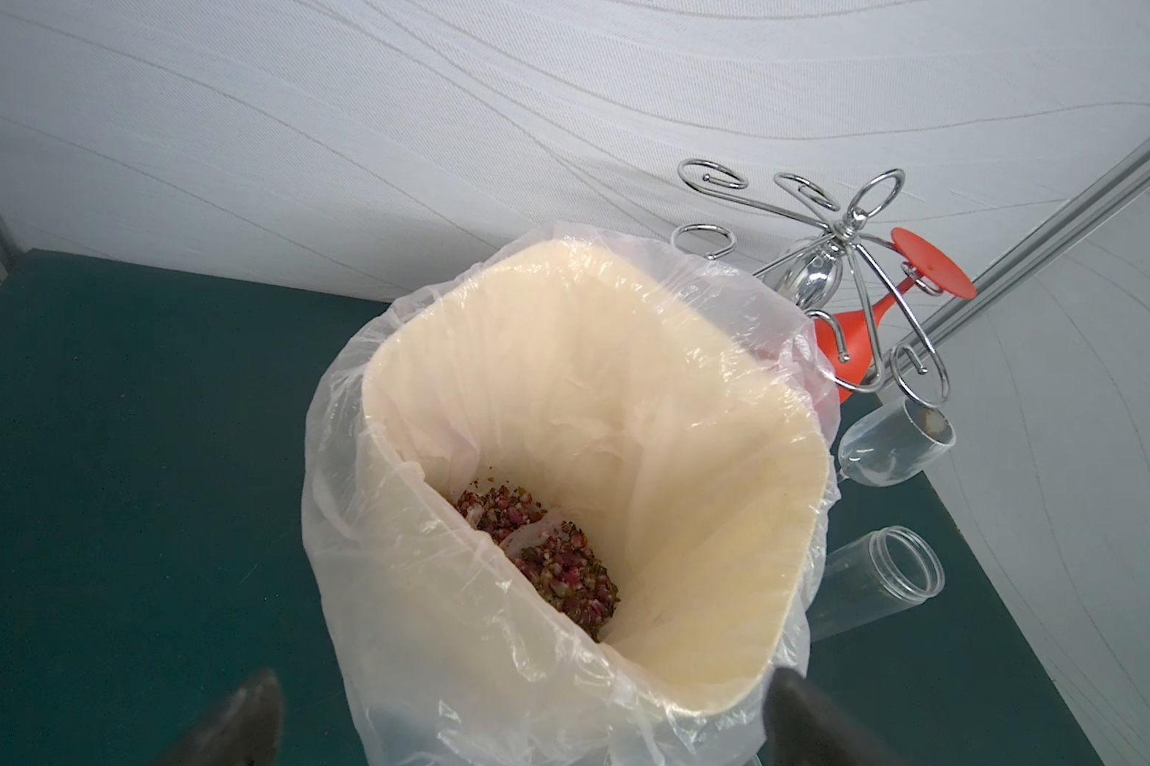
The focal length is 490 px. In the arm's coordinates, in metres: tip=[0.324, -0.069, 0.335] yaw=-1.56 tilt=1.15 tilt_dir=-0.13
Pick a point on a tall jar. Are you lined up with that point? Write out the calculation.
Tall jar: at (882, 584)
Going straight down, the gripper lands at: (441, 756)
Gap right in the picture ≈ 0.332 m
Gap up in the picture ≈ 0.115 m
Picture right, in the arm's axes = (cos(yaw), sin(yaw)) = (cos(-1.56), sin(-1.56)) = (0.011, -1.000)
Picture up, in the arm's axes = (-sin(yaw), cos(yaw)) = (1.000, 0.011)
Move = gap right × picture right + gap up × picture up = 0.332 × (0.011, -1.000) + 0.115 × (1.000, 0.011) = (0.119, -0.331) m
New position = tip + move = (0.324, -0.069) + (0.119, -0.331) = (0.443, -0.400) m
Length of the move = √(0.119² + (-0.331)²) = 0.352 m
Lined up (within 0.02 m)? 0.352 ≥ 0.02, so no
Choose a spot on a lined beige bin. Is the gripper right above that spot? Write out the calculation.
Lined beige bin: at (701, 424)
Going straight down, the gripper lands at: (441, 756)
Gap right in the picture ≈ 0.143 m
Gap up in the picture ≈ 0.162 m
Picture right, in the arm's axes = (cos(yaw), sin(yaw)) = (cos(-1.56), sin(-1.56)) = (0.011, -1.000)
Picture up, in the arm's axes = (-sin(yaw), cos(yaw)) = (1.000, 0.011)
Move = gap right × picture right + gap up × picture up = 0.143 × (0.011, -1.000) + 0.162 × (1.000, 0.011) = (0.164, -0.141) m
New position = tip + move = (0.324, -0.069) + (0.164, -0.141) = (0.488, -0.210) m
Length of the move = √(0.164² + (-0.141)²) = 0.216 m
Lined up (within 0.02 m)? 0.216 ≥ 0.02, so no
